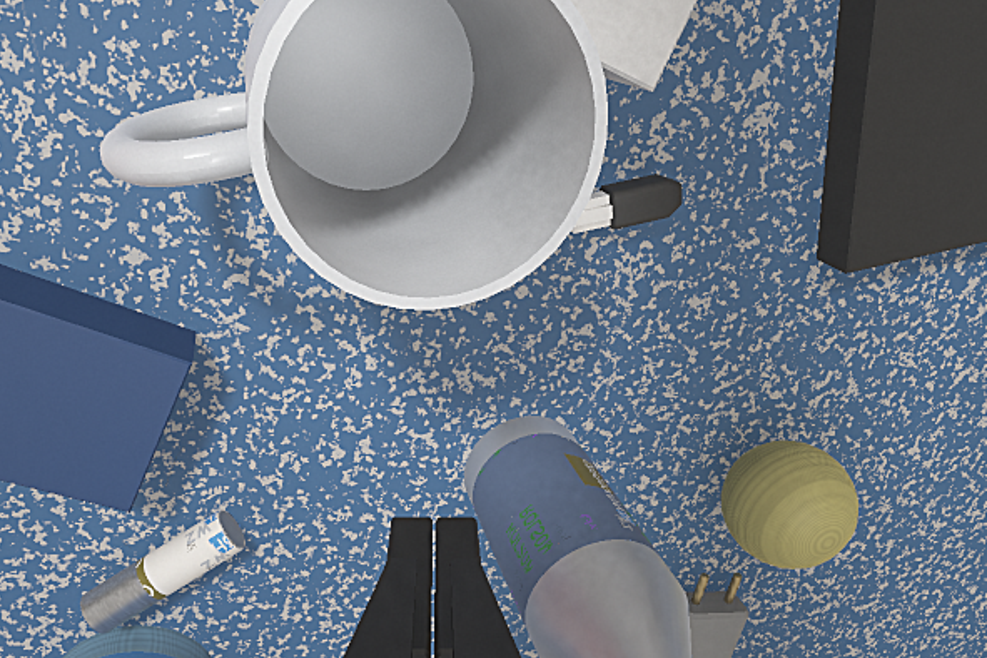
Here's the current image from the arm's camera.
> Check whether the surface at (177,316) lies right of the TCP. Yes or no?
no
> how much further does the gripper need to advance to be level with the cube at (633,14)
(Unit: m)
approx. 0.136 m
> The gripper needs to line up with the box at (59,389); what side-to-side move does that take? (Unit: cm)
12.2 cm to the left
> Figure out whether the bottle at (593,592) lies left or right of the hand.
right
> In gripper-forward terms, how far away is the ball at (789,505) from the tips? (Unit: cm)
approx. 18.4 cm
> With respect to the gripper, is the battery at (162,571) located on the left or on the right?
left
